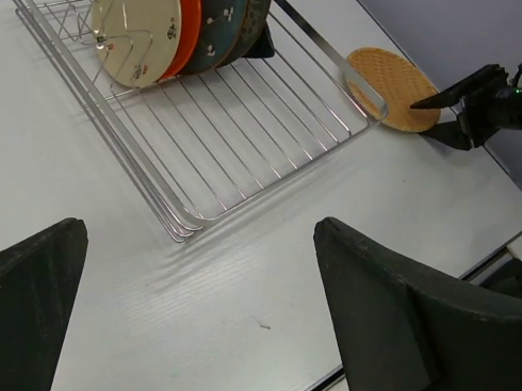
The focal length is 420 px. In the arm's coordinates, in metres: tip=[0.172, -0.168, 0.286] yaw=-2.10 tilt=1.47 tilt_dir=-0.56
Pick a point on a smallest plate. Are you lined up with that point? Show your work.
Smallest plate: pixel (136, 6)
Where the gripper would land if lowered straight down: (123, 359)
Offset right in the picture: about -0.037 m (measured parallel to the ground, though from here the point appears right of the landing spot)
Offset up in the picture: about 0.365 m
Picture right, in the arm's axes = (cos(yaw), sin(yaw)) = (cos(-2.10), sin(-2.10)) = (-0.505, -0.863)
Picture up, in the arm's axes = (-sin(yaw), cos(yaw)) = (0.863, -0.505)
Move = offset right * picture right + offset up * picture up = -0.037 * (-0.505, -0.863) + 0.365 * (0.863, -0.505) = (0.334, -0.152) m
Goal = tip + move = (0.172, -0.168) + (0.334, -0.152) = (0.506, -0.320) m
Length of the move = sqrt(0.334^2 + (-0.152)^2) = 0.367 m
Lined up (within 0.02 m)? 0.367 >= 0.02, so no
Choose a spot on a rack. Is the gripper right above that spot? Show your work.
Rack: pixel (206, 143)
Where the gripper would land if lowered straight down: (123, 359)
Offset right in the picture: about 0.072 m
Offset up in the picture: about 0.257 m
Picture right, in the arm's axes = (cos(yaw), sin(yaw)) = (cos(-2.10), sin(-2.10)) = (-0.505, -0.863)
Picture up, in the arm's axes = (-sin(yaw), cos(yaw)) = (0.863, -0.505)
Move = offset right * picture right + offset up * picture up = 0.072 * (-0.505, -0.863) + 0.257 * (0.863, -0.505) = (0.185, -0.192) m
Goal = tip + move = (0.172, -0.168) + (0.185, -0.192) = (0.357, -0.360) m
Length of the move = sqrt(0.185^2 + (-0.192)^2) = 0.267 m
Lined up (within 0.02 m)? 0.267 >= 0.02, so no
